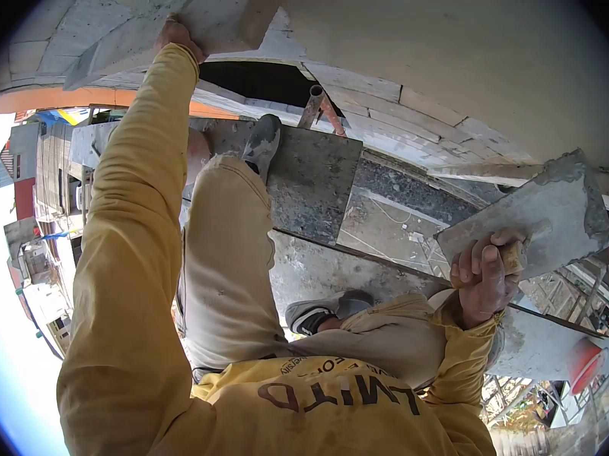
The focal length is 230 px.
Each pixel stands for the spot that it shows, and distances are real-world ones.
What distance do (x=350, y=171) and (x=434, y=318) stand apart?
0.445 meters

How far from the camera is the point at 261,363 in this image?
0.317m

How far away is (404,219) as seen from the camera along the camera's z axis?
16.271 ft

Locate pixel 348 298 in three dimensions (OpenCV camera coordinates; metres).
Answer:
(0.129, 0.210, 0.662)

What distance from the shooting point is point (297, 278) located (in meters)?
0.720

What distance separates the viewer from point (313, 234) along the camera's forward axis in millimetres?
678

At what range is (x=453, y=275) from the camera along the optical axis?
0.242m

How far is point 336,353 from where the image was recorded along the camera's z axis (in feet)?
1.220

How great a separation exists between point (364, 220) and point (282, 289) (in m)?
4.859

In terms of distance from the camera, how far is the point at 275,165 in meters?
0.671

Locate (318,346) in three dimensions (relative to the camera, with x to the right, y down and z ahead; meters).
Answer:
(0.027, 0.234, 0.418)

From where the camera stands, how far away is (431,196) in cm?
207.7

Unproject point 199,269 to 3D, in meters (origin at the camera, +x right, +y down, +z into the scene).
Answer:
(-0.116, 0.045, 0.236)

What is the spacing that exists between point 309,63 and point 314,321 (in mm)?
723

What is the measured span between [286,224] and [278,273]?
0.537 feet

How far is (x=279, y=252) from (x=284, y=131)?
0.363 meters

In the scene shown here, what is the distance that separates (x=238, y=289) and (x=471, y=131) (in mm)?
799

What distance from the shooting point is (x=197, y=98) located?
1.773 meters
